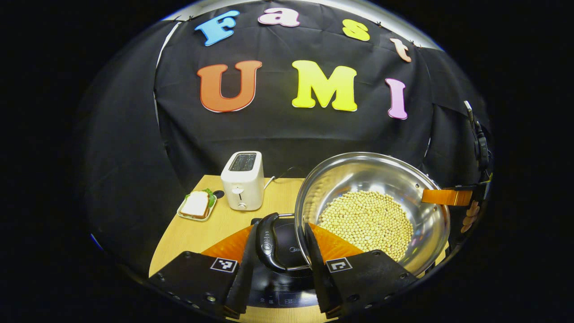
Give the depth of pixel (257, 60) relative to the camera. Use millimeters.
roughly 478 millimeters
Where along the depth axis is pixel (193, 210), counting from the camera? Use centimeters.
roughly 38.8 centimeters
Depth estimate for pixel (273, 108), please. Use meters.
roughly 0.613 meters
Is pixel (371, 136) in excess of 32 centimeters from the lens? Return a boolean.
true
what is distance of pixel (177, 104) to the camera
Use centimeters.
roughly 49.9 centimeters
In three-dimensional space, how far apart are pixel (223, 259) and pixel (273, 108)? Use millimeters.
roughly 653 millimeters
